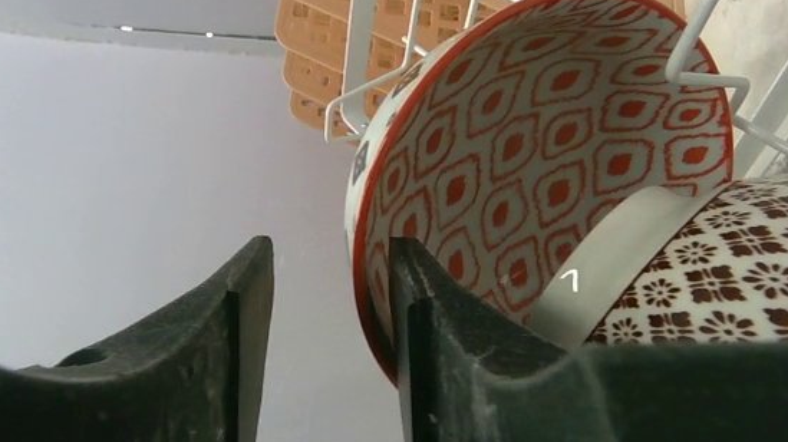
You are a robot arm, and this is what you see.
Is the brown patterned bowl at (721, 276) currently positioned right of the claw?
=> Yes
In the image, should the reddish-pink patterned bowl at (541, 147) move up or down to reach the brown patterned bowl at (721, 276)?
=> Down
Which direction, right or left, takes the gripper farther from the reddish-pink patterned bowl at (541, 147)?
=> Left
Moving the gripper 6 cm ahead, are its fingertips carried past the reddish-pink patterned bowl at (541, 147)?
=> Yes
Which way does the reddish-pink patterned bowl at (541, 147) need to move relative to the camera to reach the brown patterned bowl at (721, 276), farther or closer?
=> Closer
